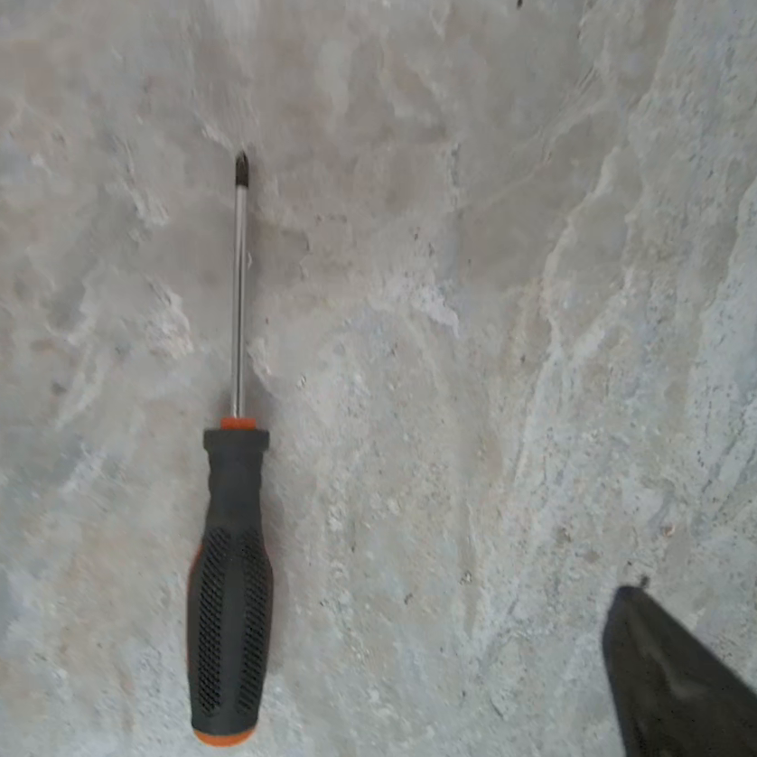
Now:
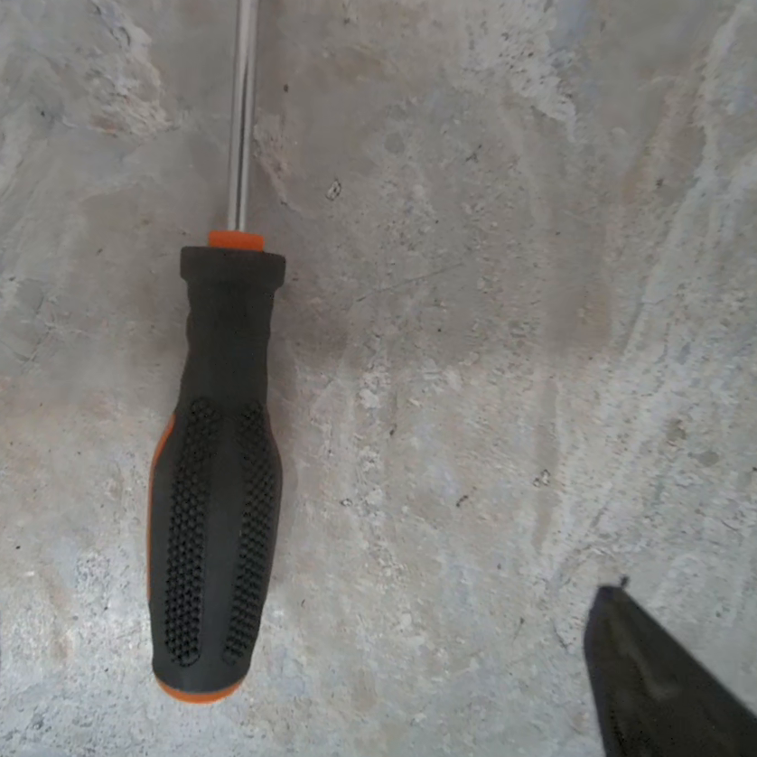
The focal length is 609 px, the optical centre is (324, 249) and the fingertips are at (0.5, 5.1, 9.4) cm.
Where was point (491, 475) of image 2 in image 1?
[428, 577]
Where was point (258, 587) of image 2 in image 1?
[259, 657]
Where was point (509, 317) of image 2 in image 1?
[428, 460]
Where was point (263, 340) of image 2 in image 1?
[257, 485]
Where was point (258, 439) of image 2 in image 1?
[255, 552]
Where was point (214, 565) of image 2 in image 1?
[228, 640]
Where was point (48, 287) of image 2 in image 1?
[120, 460]
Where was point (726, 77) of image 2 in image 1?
[559, 285]
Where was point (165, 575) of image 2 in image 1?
[197, 650]
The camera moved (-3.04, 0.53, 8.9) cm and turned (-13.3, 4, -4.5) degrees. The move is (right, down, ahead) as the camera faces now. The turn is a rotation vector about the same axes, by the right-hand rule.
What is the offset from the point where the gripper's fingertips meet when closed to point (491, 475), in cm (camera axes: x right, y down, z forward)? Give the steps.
Same point in image 1: (428, 577)
Lens distortion: small
With the camera's turn undone = (428, 577) rotated by (13.3, -4, 4.5) degrees = (359, 415)
Disparity in x = 359 - 491 = -132 px
Pixels from centre = 359 - 324 = 35 px
Depth = (focal length · move right - pixels from centre · move ahead) / disparity = (609 · (-3.04) - 35 · 8.9) / (-132) = (-1851.36 - 311.5) / (-132) = -2162.86 / (-132) = 16.4 cm
Right of the camera ≈ 4.5 cm
Down from the camera ≈ 5.7 cm
From the fingertips = (right, down, depth) - fingertips = (4.5, 5.7, 16.4) - (0.5, 5.1, 9.4) = (4.0, 0.6, 7.0) cm
Would closing now pinch that exact spot? no
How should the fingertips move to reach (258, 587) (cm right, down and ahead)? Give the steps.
Same point in image 1: (259, 657)
Lens distortion: small, but non-square pixels can throw off triangulation
Depth by eye ≈ 13.5 cm
Right of the camera ≈ -1.4 cm
Down from the camera ≈ 7.0 cm
From the fingertips = (right, down, depth) - fingertips = (-1.4, 7.0, 13.5) - (0.5, 5.1, 9.4) = (-1.9, 1.9, 4.1) cm
Would closing now pinch that exact spot? no
